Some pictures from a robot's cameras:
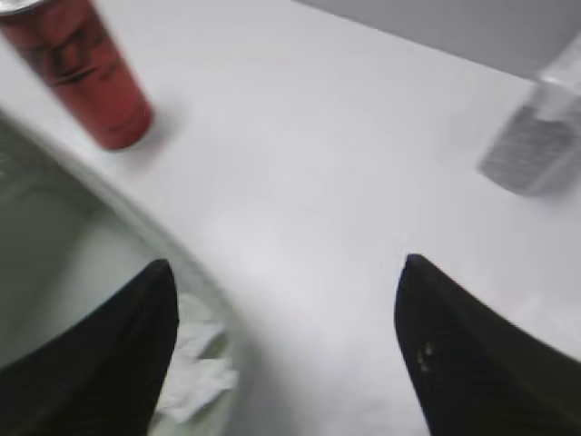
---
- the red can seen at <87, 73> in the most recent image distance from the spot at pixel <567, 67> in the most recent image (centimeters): 25.9
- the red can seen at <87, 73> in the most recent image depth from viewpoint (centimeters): 25.7
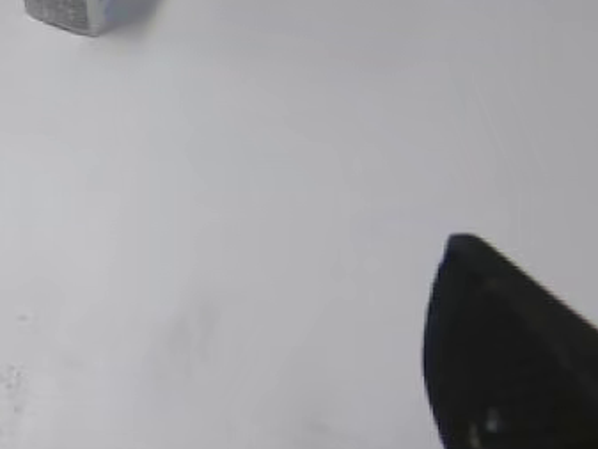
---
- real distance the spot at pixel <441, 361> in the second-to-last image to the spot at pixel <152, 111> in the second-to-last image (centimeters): 31.8
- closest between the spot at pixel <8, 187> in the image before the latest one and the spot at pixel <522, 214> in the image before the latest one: spot at pixel <8, 187> in the image before the latest one
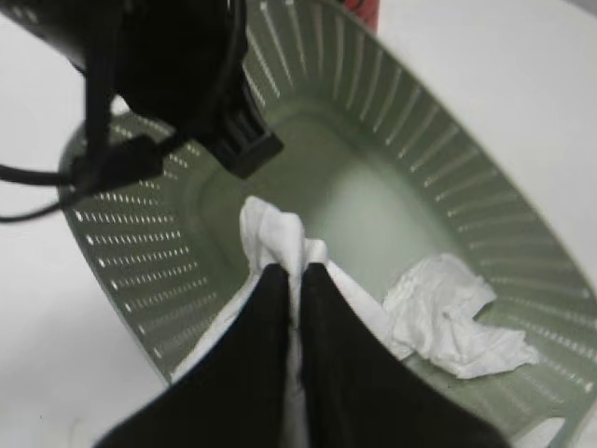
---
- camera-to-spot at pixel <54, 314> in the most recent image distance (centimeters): 30.3
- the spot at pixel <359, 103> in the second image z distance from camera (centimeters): 42.2
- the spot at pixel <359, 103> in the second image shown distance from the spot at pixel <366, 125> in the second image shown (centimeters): 1.2
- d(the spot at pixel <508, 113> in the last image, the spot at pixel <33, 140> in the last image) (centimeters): 35.2
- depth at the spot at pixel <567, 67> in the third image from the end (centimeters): 22.9
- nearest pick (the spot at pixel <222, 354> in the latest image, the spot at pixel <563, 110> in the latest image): spot at pixel <222, 354> in the latest image
